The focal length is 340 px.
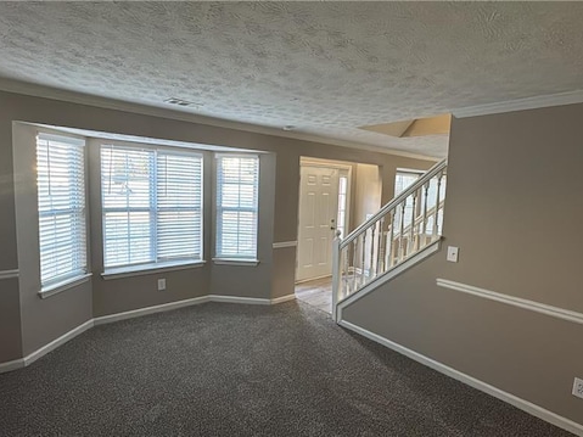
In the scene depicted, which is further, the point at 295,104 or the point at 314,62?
the point at 295,104

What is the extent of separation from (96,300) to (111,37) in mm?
2871

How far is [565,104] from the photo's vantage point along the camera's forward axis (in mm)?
2194

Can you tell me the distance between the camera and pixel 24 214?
9.03 feet

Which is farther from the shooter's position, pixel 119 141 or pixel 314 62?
pixel 119 141

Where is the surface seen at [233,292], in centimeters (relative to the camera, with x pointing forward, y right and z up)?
(441, -74, -95)

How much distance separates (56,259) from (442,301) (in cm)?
342

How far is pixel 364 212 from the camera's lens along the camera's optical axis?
19.3 ft

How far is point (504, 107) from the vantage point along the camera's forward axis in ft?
8.06

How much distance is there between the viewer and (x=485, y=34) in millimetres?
1411

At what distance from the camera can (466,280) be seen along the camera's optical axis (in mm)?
2738

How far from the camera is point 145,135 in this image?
3.29m

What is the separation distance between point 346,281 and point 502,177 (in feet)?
6.23

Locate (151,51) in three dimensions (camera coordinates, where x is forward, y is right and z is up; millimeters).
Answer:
(1787, -720, 860)

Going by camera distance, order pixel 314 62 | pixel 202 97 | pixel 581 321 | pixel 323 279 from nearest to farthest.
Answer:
pixel 314 62 → pixel 581 321 → pixel 202 97 → pixel 323 279

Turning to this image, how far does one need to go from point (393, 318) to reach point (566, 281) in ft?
4.74

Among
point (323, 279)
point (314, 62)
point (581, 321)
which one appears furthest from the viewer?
point (323, 279)

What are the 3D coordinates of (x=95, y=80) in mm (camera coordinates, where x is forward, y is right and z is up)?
(2390, -1344, 945)

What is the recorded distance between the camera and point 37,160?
9.33ft

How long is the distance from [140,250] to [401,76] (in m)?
3.24

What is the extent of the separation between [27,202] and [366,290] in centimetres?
309

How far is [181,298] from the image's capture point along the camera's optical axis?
420 cm
